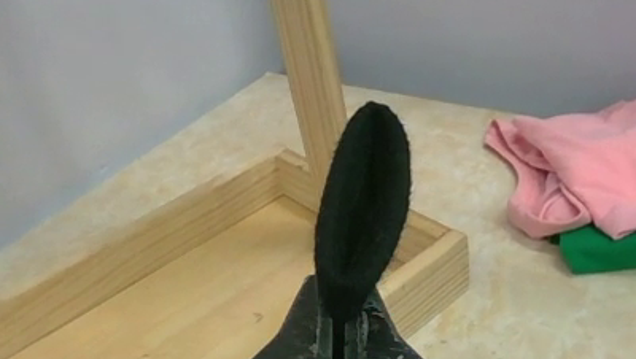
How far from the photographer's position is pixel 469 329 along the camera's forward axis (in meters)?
0.500

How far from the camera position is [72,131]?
75.3cm

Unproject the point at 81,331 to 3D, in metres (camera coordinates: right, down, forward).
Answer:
(-0.192, 0.124, 0.560)

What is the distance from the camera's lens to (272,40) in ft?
3.184

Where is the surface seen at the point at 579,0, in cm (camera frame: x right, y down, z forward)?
(27.9, -19.0, 72.8)

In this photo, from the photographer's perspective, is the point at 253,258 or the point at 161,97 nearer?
the point at 253,258

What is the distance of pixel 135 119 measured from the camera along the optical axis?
2.674ft

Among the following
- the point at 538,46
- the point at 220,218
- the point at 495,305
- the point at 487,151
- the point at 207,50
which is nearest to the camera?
the point at 495,305

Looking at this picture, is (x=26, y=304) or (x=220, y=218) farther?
(x=220, y=218)

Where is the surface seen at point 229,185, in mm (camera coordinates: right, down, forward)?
(-81, 6, 638)

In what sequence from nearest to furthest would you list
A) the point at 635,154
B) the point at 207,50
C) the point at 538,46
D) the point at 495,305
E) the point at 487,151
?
the point at 495,305, the point at 635,154, the point at 487,151, the point at 538,46, the point at 207,50

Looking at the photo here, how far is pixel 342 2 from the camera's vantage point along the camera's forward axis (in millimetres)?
917

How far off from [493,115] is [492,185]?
13.9cm

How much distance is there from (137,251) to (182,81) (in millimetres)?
321

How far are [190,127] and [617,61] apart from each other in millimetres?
500

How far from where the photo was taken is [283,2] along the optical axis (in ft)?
1.645

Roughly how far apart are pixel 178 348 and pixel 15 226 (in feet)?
0.959

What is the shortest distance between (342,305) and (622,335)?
16.56 inches

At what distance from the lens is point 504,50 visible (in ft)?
2.649

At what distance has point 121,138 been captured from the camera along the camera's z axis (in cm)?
80.3

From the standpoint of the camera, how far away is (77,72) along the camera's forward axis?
0.746 meters

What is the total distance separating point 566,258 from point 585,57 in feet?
1.029

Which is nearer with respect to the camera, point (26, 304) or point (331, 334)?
point (331, 334)
